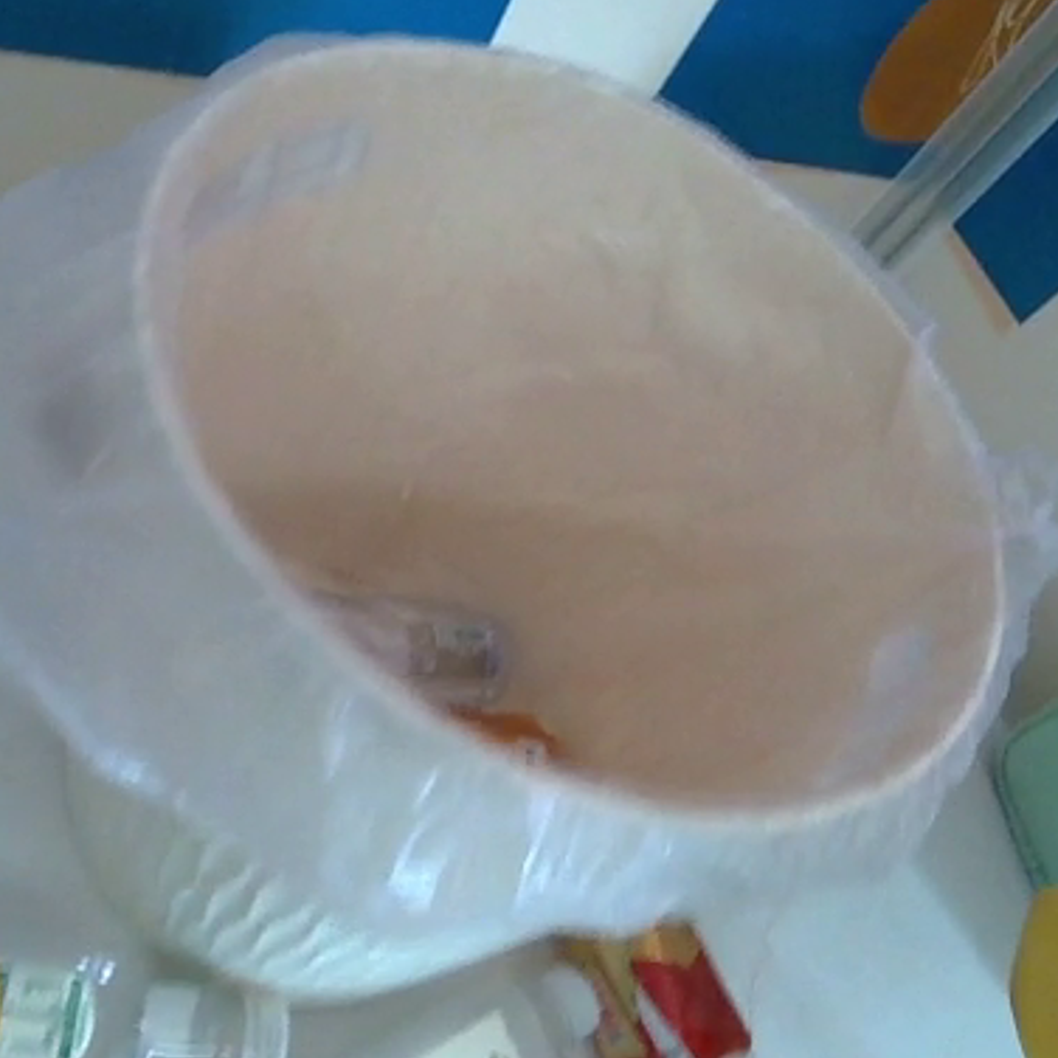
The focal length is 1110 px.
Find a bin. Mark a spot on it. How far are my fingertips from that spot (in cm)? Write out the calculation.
Where the fingertips would meet: pixel (501, 950), depth ≈ 9.4 cm
Bin: pixel (763, 485), depth ≈ 41.7 cm
Forward = object depth − fingertip depth = 41.7 − 9.4 = 32.3 cm
Right of the fingertips ≈ 10.4 cm
Down from the fingertips ≈ -5.5 cm
Straight-line distance = √(forward² + right² + down²) = √(32.3² + 10.4² + (-5.5)²) = 34.4 cm
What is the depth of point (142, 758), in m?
0.23
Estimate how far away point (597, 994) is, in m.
0.48
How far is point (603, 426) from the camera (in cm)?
46.8
